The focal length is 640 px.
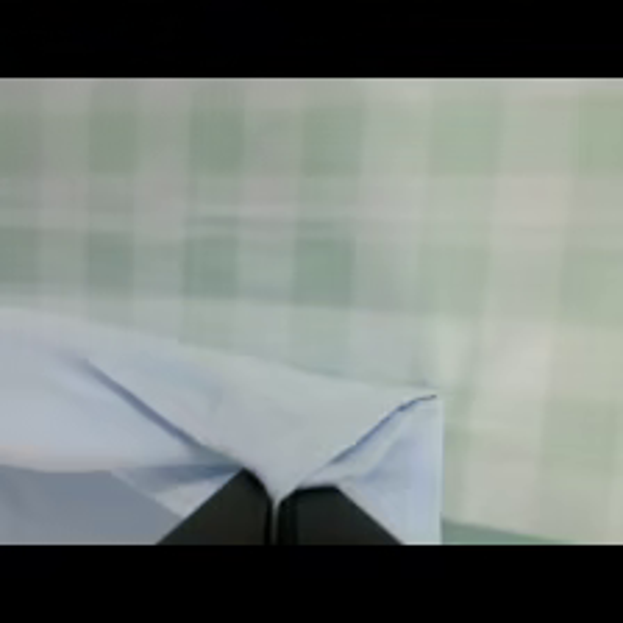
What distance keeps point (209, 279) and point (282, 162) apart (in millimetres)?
94

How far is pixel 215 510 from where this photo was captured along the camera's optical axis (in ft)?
0.485

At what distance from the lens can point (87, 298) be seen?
0.479m

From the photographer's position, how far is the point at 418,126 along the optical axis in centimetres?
39.6

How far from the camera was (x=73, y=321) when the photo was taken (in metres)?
0.484

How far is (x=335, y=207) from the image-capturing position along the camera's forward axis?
0.416 metres

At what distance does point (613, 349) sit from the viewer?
0.371 m

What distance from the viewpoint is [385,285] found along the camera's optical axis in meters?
0.410

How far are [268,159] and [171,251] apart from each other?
0.095m

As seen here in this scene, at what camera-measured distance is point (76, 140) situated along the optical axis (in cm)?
47.1

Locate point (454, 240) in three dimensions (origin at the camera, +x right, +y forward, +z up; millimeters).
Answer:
(114, 394, 65)

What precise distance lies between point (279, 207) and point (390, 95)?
9.8 cm

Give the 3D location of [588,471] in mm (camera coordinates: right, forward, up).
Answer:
(188, 380, -74)

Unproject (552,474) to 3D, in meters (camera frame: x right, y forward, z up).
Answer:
(0.170, 0.386, -0.078)

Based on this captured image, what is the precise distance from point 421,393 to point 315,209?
0.453 feet

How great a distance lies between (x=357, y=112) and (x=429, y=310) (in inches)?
5.29

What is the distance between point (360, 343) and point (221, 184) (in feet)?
0.477

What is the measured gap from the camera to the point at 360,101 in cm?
40.6
